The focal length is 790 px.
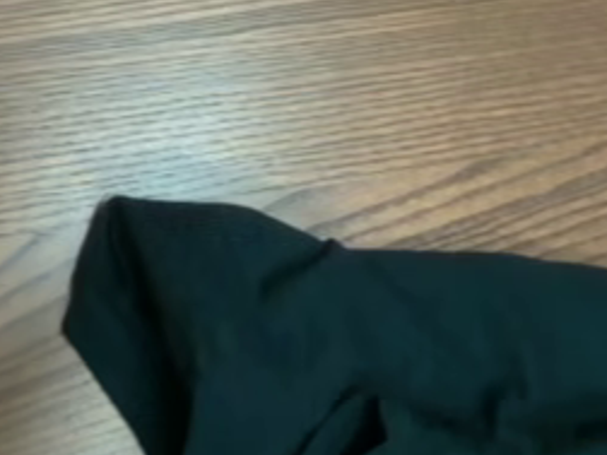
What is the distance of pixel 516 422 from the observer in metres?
0.419

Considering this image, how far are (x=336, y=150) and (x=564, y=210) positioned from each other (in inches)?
5.16

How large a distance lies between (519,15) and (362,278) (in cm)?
16.7

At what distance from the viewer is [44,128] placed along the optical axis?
355 millimetres

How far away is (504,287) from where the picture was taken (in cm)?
42.2

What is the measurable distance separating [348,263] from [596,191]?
14.9 cm

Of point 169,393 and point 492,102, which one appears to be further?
point 492,102

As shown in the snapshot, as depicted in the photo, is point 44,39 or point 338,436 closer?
point 44,39

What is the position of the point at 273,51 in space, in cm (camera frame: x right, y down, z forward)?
(-1.6, -8.8, 39.4)

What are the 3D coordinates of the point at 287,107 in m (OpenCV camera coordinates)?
(-0.009, -0.060, 0.396)

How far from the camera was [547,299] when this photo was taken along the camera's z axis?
1.411 feet

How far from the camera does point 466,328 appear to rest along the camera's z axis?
0.415 m

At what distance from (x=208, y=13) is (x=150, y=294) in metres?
0.141

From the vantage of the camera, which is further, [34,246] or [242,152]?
[242,152]

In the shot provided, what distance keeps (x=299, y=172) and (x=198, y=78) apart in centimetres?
6.9

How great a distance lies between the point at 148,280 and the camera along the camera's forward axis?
0.359m

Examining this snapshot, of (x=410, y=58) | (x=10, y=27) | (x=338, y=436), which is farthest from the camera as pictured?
(x=410, y=58)

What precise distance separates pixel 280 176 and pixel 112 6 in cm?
11.7

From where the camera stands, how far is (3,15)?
0.349m

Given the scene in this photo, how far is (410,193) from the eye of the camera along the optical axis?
1.370 feet

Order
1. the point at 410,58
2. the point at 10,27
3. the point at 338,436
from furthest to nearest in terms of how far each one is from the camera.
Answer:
the point at 410,58
the point at 338,436
the point at 10,27

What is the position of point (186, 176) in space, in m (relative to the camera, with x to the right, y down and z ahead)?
(-0.057, -0.025, 0.378)

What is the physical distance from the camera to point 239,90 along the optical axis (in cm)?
38.8
